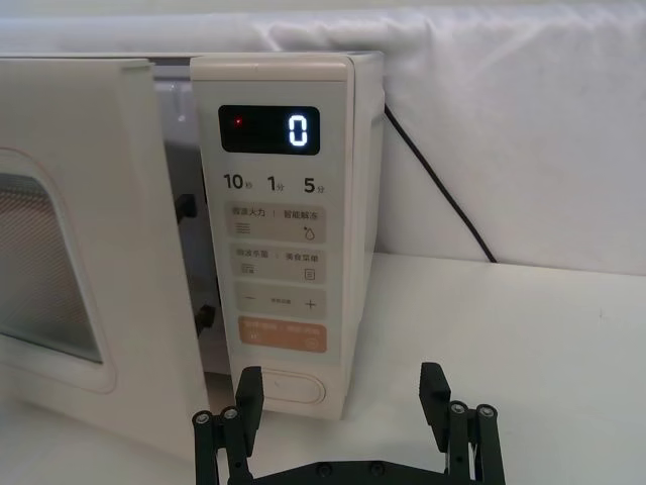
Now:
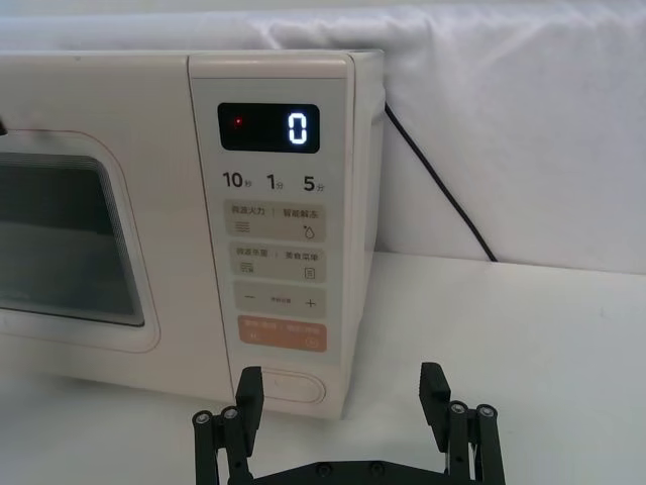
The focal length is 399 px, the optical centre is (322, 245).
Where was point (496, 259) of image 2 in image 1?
[495, 260]
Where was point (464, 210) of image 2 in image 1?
[464, 211]
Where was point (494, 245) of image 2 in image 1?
[493, 245]
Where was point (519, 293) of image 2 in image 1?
[518, 294]
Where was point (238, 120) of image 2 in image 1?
[238, 121]
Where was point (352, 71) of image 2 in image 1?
[352, 73]
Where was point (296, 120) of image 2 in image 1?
[296, 122]
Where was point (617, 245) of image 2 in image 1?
[616, 246]
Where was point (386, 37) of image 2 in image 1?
[385, 39]
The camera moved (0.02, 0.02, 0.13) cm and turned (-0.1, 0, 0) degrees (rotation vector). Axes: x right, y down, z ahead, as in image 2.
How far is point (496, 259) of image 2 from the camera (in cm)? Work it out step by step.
Same point in image 1: (495, 260)
Lens distortion: small
With the camera's turn undone = (495, 260) rotated by (0.1, 0, 0) degrees = (495, 259)
Disparity in x = 495 - 496 = -1 px, too small to triangulate
Depth by eye: about 52.3 cm
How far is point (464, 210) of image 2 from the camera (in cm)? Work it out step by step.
Same point in image 1: (464, 211)
Lens distortion: small
With the camera's turn undone = (464, 211) rotated by (0.1, 0, 0) degrees = (464, 210)
Disparity in x = 464 - 464 = 0 px, too small to triangulate
Depth by eye: about 50.2 cm
